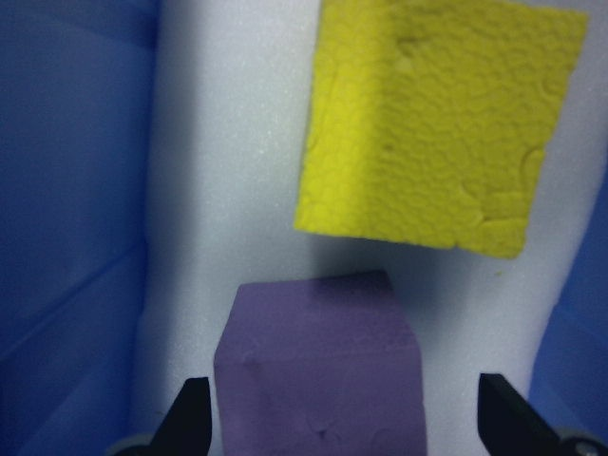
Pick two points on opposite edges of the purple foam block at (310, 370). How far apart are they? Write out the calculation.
Actual span ≈ 5.9 cm
Edge pixels: (215, 377), (421, 362)
Span in pixels = sqrt((421 - 215)^2 + (377 - 362)^2) = 207 px
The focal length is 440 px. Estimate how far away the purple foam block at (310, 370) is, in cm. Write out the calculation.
Depth = focal length * actual span / span in pixels = 440 * 5.9 / 207 = 12.5 cm
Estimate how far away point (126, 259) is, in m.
0.16
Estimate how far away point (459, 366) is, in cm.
18.6
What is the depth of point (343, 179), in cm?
10.5
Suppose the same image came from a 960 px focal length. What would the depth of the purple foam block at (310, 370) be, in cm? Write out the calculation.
Depth = focal length * actual span / span in pixels = 960 * 5.9 / 207 = 27.4 cm
